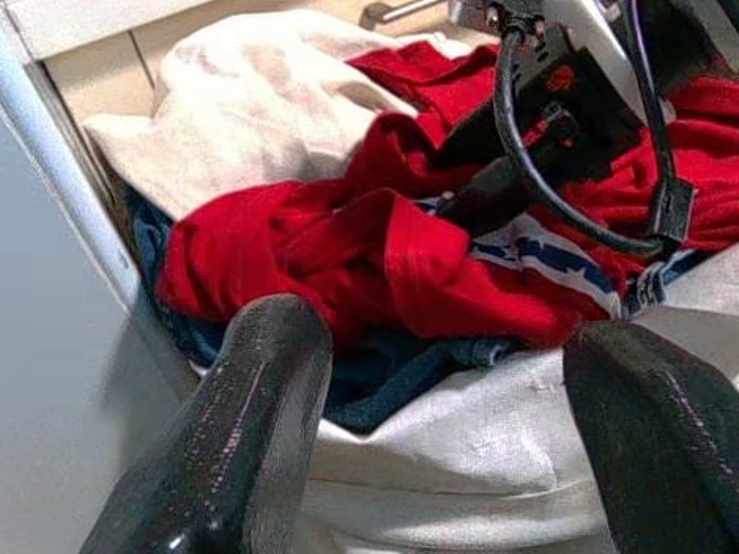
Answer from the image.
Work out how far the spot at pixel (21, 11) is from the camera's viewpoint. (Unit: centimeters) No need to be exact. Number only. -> 43
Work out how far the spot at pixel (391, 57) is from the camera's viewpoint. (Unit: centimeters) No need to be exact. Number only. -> 48
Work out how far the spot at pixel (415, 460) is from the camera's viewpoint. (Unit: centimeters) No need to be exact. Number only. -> 27
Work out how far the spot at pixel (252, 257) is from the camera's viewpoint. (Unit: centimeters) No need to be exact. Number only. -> 30
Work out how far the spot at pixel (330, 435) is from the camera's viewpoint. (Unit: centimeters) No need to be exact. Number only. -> 28
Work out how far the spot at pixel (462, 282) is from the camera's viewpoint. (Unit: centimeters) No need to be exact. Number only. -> 26
